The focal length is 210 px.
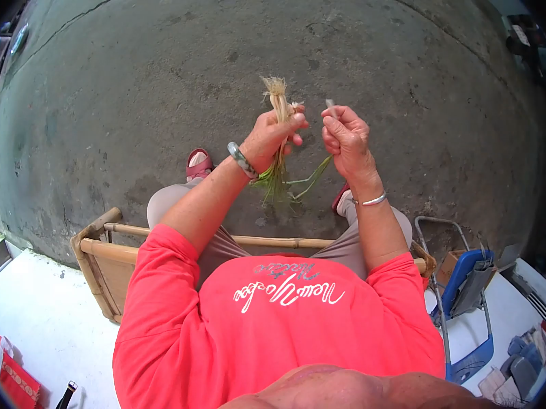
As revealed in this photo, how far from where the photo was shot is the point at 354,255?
1.369 feet

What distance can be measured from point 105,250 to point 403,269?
87.3 centimetres

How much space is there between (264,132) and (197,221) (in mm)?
160

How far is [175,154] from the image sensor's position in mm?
724

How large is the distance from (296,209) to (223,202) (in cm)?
55.1

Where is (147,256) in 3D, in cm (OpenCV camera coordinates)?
(-18.2, 7.5, 26.1)

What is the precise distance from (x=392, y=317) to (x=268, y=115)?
340 millimetres

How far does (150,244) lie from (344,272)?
294 millimetres

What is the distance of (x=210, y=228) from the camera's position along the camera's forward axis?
31.5cm

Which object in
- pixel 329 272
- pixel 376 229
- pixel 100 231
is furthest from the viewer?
pixel 100 231

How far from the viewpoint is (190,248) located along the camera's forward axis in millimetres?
297

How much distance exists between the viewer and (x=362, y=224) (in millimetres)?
347

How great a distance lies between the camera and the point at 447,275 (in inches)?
39.21

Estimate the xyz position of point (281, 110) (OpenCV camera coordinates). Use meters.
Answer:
(0.012, -0.139, 0.289)

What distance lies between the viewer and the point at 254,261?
29.6 cm

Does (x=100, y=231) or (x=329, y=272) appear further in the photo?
(x=100, y=231)

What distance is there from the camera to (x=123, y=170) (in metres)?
0.731

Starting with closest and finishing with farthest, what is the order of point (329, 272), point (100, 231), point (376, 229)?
point (329, 272) → point (376, 229) → point (100, 231)

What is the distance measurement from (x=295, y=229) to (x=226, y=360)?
72.5 centimetres

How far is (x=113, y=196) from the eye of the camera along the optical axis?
0.773 m

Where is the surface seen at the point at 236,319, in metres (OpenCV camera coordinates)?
(-0.041, 0.130, 0.209)

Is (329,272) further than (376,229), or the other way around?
(376,229)
